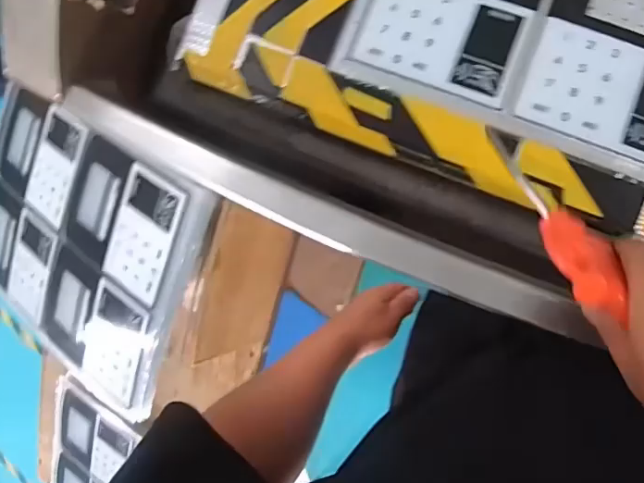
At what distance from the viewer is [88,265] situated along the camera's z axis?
0.689 meters

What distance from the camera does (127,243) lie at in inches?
25.81

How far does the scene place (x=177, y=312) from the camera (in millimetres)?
676

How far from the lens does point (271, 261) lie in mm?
779

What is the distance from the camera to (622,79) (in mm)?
403

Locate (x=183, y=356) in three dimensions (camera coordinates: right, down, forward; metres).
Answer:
(-0.180, 0.146, 0.703)

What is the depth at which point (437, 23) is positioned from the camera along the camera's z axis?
46.1 cm

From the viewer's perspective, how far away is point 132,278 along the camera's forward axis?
25.97 inches

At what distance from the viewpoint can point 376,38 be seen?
1.593ft

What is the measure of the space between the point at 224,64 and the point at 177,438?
35.8 centimetres

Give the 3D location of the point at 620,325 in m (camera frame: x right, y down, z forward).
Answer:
(0.165, 0.053, 0.290)

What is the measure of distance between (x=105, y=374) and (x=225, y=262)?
224 mm

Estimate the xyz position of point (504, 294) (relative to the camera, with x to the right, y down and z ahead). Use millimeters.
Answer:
(131, 40, 401)

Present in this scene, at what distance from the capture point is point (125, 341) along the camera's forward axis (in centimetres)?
67.3
